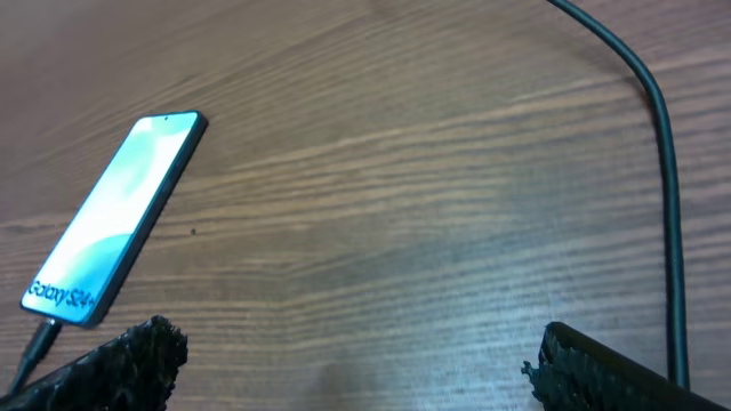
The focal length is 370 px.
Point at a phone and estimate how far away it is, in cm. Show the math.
Pixel: (70, 295)
Edge pixels: (55, 318), (185, 112)
Apparent span = sqrt((185 - 55)^2 + (318 - 112)^2) = 244 px
True span: about 15.7 cm
Depth = focal length * true span / apparent span = 370 * 15.7 / 244 = 23.8 cm
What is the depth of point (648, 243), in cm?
13.4
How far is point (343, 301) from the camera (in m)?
0.165
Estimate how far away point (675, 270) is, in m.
0.125
